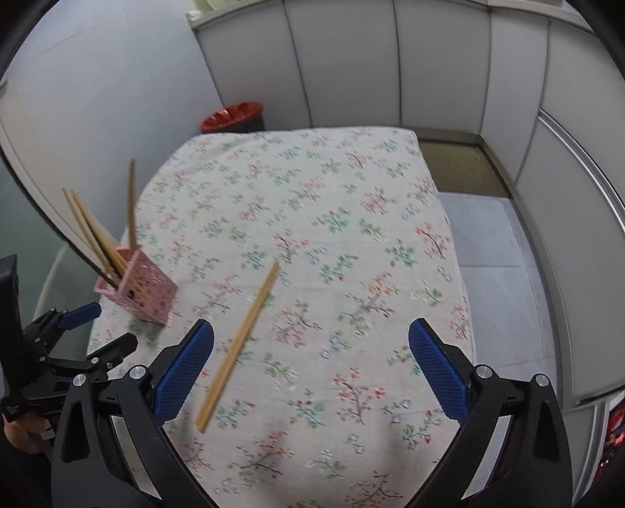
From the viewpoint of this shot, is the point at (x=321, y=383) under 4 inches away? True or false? False.
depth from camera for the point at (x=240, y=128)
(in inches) 29.4 inches.
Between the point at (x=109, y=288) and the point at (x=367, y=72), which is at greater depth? The point at (x=367, y=72).
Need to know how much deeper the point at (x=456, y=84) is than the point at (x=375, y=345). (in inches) 17.0 inches.
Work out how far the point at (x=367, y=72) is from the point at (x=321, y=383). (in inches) 39.8 inches.
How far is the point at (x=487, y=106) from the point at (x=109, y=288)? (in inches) 51.5 inches.
